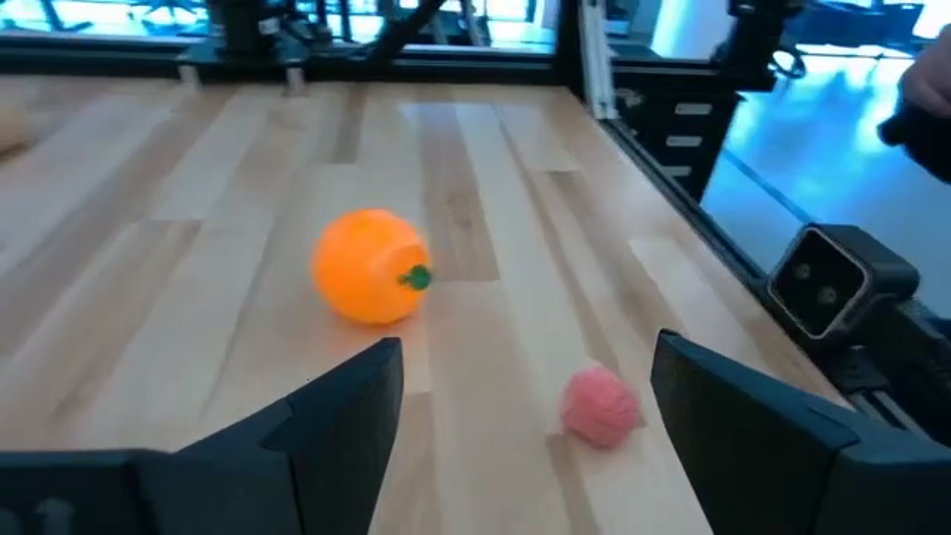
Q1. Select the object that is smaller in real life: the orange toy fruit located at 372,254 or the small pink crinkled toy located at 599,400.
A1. the small pink crinkled toy

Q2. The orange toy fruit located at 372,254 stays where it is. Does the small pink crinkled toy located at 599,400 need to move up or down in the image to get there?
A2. up

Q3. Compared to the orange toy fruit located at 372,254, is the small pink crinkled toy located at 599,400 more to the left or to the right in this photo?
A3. right

